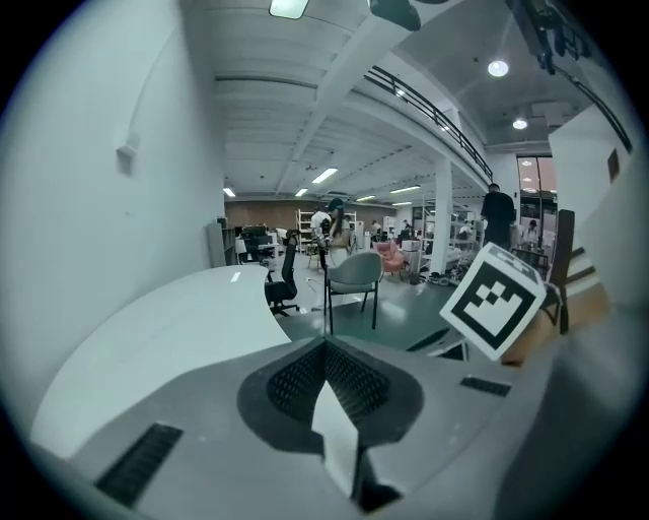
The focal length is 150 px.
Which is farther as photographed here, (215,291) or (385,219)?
(385,219)

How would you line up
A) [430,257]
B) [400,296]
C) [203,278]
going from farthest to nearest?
[430,257] > [400,296] > [203,278]

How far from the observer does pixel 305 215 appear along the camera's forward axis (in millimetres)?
5099

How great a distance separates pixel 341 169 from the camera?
149.26 inches

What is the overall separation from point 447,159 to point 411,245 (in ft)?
6.86

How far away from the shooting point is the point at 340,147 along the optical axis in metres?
2.66

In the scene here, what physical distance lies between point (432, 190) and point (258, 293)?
19.653ft

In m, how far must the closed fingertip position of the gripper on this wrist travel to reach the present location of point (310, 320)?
1.57

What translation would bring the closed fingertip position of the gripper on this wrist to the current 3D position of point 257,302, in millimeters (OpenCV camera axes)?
(-204, 71, 318)

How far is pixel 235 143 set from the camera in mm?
2119

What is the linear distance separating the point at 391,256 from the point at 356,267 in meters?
2.85

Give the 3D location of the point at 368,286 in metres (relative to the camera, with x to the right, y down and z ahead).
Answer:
(0.415, 0.239, 1.338)

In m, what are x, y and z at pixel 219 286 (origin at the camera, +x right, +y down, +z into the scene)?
(-0.399, 0.102, 0.523)

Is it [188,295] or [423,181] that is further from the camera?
[423,181]

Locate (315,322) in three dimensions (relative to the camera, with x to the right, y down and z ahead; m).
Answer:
(-0.071, 0.648, 1.530)

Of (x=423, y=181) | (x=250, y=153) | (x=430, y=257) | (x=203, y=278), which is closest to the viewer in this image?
(x=203, y=278)

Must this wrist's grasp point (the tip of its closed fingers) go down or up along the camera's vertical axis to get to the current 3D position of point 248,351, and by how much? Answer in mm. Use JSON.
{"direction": "down", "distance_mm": 115}

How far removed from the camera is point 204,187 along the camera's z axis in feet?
3.75

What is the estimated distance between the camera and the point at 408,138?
178.5 centimetres

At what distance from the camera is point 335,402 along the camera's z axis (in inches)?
6.30

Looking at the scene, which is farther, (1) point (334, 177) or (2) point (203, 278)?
(1) point (334, 177)

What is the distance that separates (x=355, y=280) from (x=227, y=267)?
889 millimetres

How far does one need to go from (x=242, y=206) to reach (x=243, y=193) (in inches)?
17.63

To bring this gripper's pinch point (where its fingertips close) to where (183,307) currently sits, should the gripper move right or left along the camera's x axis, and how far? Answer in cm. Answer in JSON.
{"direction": "left", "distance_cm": 42.7}

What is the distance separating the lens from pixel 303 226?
512.4cm

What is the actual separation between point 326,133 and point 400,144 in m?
1.46

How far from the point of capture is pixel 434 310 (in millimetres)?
1632
